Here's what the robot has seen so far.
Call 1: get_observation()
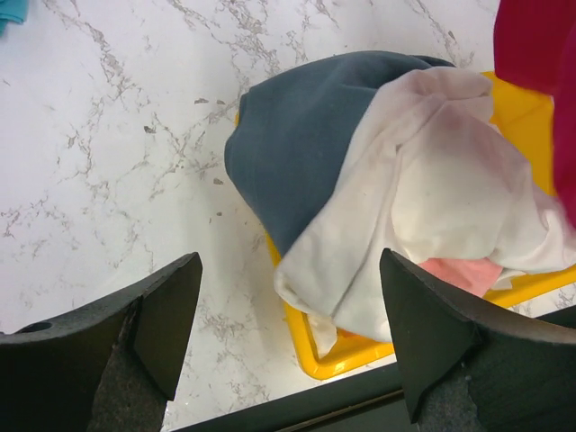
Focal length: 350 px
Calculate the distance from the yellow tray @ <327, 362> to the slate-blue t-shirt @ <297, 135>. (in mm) 182 millimetres.
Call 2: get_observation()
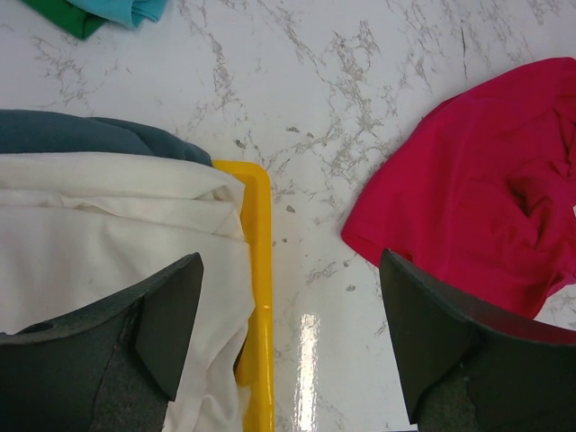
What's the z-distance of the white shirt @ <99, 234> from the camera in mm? 222 millimetres.
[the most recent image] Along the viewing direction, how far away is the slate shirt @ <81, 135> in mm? 246 millimetres.
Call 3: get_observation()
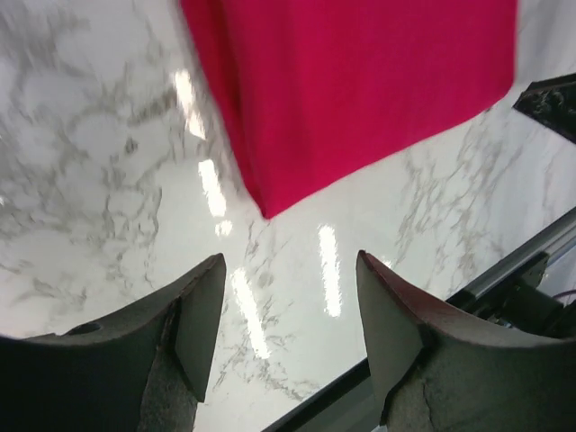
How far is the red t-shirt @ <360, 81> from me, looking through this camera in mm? 209 millimetres.
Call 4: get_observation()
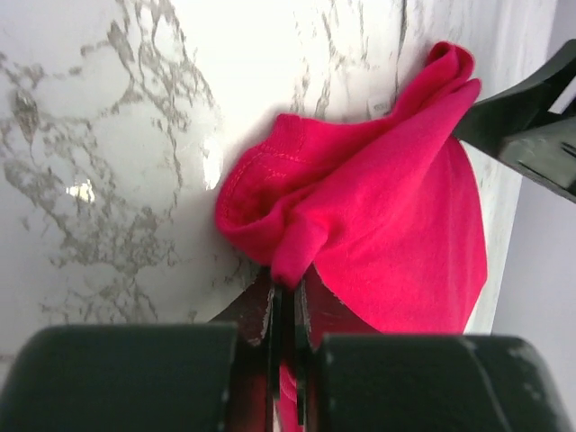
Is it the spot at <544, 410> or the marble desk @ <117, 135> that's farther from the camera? The marble desk @ <117, 135>.
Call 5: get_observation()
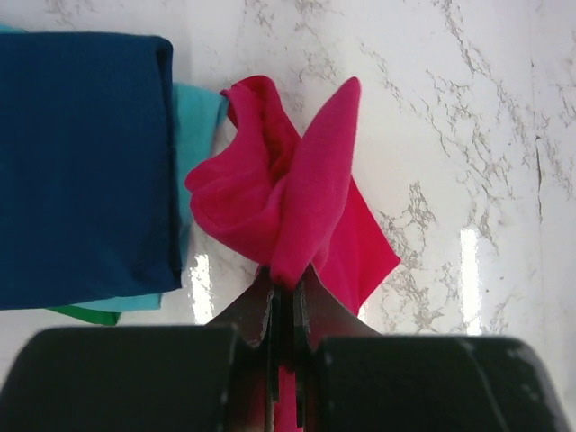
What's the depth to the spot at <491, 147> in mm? 391 millimetres.
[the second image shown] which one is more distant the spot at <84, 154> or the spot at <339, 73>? The spot at <339, 73>.
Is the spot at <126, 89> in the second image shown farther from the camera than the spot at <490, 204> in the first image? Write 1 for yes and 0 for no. 1
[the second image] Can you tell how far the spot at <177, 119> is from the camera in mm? 362 millimetres.
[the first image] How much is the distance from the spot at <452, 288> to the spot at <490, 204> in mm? 187 millimetres.
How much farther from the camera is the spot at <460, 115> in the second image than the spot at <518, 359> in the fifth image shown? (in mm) 396 millimetres.
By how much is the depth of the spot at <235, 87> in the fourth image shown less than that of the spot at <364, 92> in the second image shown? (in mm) 309 millimetres.
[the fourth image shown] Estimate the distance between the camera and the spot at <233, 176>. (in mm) 128 millimetres.
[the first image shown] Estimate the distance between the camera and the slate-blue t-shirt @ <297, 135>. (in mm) 260 millimetres.
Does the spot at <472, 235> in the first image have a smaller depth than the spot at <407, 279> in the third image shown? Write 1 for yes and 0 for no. 1
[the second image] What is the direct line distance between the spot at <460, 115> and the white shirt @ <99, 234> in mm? 409 millimetres.
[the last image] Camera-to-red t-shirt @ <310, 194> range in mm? 139 millimetres.
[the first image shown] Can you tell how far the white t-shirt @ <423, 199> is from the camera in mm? 264 millimetres.
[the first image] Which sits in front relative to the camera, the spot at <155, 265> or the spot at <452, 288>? The spot at <452, 288>.
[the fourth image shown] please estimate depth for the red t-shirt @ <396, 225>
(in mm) 197 millimetres.
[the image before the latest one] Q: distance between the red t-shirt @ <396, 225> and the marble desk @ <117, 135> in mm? 149 millimetres.
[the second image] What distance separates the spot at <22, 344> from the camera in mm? 55 millimetres.
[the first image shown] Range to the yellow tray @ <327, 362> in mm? 285 millimetres.
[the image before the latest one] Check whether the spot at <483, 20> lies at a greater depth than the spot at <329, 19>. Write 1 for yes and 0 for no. 1
